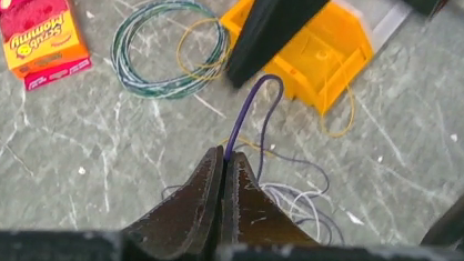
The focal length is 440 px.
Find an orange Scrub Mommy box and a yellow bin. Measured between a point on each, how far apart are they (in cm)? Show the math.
Orange Scrub Mommy box: pixel (37, 22), depth ≈ 63.1 cm
Yellow bin: pixel (330, 51), depth ≈ 63.9 cm
Difference in the image plane ≈ 43.1 cm
Depth difference = 63.9 - 63.1 = 0.8 cm
Distance = sqrt(difference in the image plane^2 + depth difference^2) = sqrt(43.1^2 + 0.8^2) = 43.1 cm
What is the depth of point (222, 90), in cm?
62.2
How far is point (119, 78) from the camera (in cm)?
63.3
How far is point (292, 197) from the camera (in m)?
0.559
